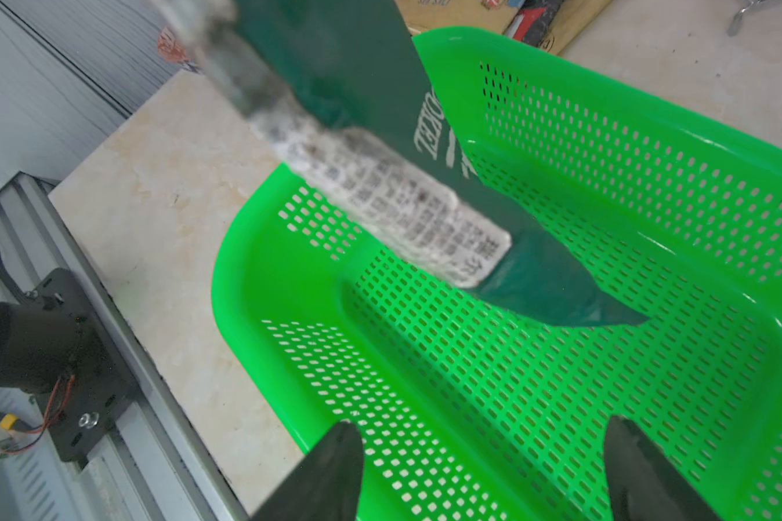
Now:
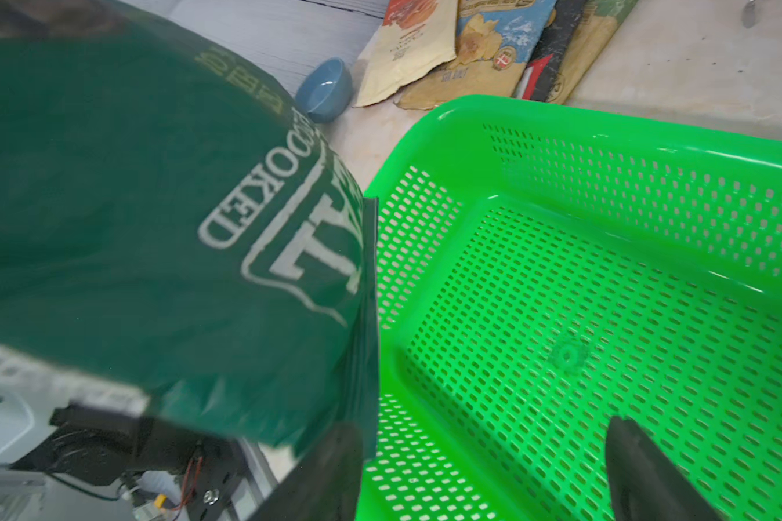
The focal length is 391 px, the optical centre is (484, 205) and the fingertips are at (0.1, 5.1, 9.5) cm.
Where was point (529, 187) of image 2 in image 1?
[510, 139]
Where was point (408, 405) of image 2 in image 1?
[356, 341]
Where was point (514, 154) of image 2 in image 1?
[504, 102]
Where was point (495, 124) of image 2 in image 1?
[496, 66]
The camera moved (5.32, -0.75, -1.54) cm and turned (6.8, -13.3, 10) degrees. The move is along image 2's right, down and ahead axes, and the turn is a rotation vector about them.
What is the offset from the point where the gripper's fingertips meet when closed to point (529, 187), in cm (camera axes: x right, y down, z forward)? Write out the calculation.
In image 1: (510, 139)
Lens distortion: small
Corrected for the turn = (510, 139) rotated by (-6.8, 13.3, -10) degrees = (595, 173)
Parallax in x = 595 - 529 = 66 px
Pixels from centre = 595 - 484 = 111 px
Depth = (focal length · move right - pixels from centre · move ahead) / parallax = (391 · 5.32 - 111 · (-1.54)) / 66 = (2080.12 - (-170.94)) / 66 = 2251.06 / 66 = 34.1 cm
Right of the camera ≈ 4.0 cm
Down from the camera ≈ -1.4 cm
From the fingertips = (right, down, depth) - fingertips = (4.0, -1.4, 34.1) - (0.1, 5.1, 9.5) = (3.9, -6.5, 24.6) cm
Between the fingers? no
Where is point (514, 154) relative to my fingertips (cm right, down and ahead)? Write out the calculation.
In image 1: (504, 102)
Lens distortion: small
Corrected for the turn = (504, 102) rotated by (-6.8, 13.3, -10) degrees = (581, 138)
Parallax in x = 581 - 514 = 67 px
Pixels from centre = 581 - 484 = 97 px
Depth = (focal length · move right - pixels from centre · move ahead) / parallax = (391 · 5.32 - 97 · (-1.54)) / 67 = (2080.12 - (-149.38)) / 67 = 2229.5 / 67 = 33.3 cm
Right of the camera ≈ 2.6 cm
Down from the camera ≈ -4.0 cm
From the fingertips = (right, down, depth) - fingertips = (2.6, -4.0, 33.3) - (0.1, 5.1, 9.5) = (2.5, -9.1, 23.8) cm
Between the fingers? no
